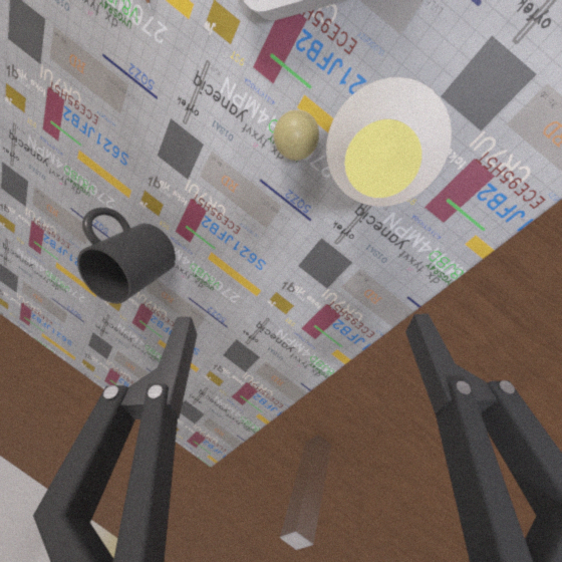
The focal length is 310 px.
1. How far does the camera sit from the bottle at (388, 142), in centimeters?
12.2 cm
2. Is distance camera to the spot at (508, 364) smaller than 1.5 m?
yes
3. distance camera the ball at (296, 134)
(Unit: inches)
10.6 in
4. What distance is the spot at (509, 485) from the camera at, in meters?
1.258 m
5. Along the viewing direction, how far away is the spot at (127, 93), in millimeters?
341 mm
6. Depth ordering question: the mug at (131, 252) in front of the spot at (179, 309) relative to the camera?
yes
